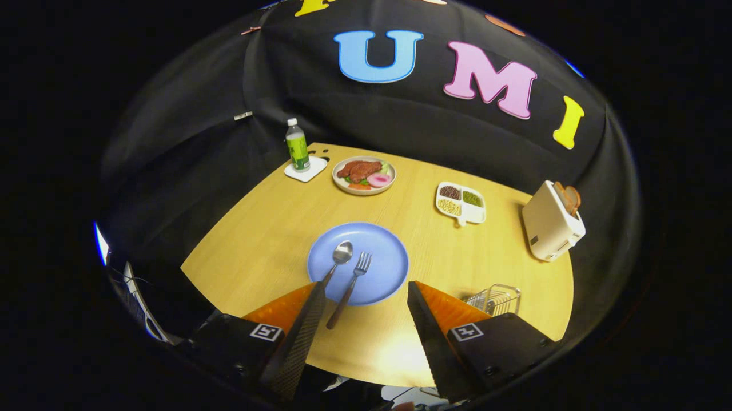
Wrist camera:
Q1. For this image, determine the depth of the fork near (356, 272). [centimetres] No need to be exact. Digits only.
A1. 35

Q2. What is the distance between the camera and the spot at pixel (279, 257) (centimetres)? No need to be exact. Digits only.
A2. 37

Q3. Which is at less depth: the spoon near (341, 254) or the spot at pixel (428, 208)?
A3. spoon near (341, 254)

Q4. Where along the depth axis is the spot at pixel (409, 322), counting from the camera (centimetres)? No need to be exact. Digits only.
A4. 28

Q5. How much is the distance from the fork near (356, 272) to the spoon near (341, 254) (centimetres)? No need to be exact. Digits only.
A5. 5

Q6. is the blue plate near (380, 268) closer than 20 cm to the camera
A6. Nope

